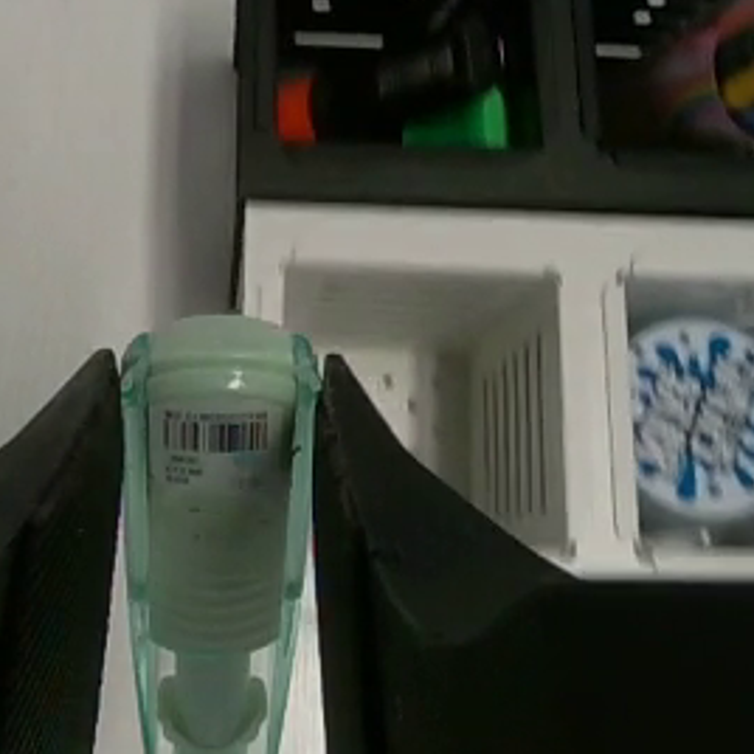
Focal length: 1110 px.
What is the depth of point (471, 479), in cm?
37.6
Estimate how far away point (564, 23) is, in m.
0.32
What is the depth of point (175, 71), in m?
0.45
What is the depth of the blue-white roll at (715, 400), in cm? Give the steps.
Physical size ≈ 6.0 cm
Edge pixels: (713, 320), (720, 525)
Size in the image = sqrt((720 - 713)^2 + (525 - 320)^2) = 205 px
Distance = focal length * physical size / size in the image = 1110 * 6.0 / 205 = 32.5 cm
